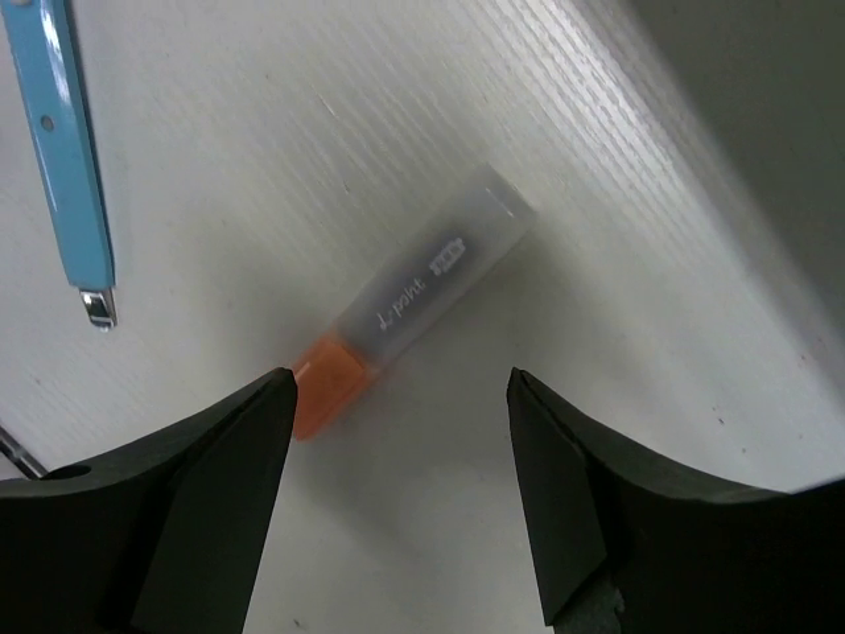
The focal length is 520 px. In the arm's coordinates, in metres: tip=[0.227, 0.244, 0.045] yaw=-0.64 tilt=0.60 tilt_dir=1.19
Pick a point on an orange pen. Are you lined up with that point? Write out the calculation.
Orange pen: at (409, 311)
Going straight down, the gripper lands at: (420, 344)
Offset right in the image ≈ -0.001 m
Offset up in the image ≈ 0.015 m
Image right, in the arm's axes = (cos(yaw), sin(yaw)) = (cos(-0.64), sin(-0.64)) = (0.802, -0.597)
Image up, in the arm's axes = (-sin(yaw), cos(yaw)) = (0.597, 0.802)
Move = offset right * image right + offset up * image up = -0.001 * (0.802, -0.597) + 0.015 * (0.597, 0.802) = (0.008, 0.013) m
Goal = tip + move = (0.227, 0.244) + (0.008, 0.013) = (0.235, 0.257) m
Distance to move = sqrt(0.008^2 + 0.013^2) = 0.015 m
Lined up (within 0.02 m)? 0.015 < 0.02, so yes
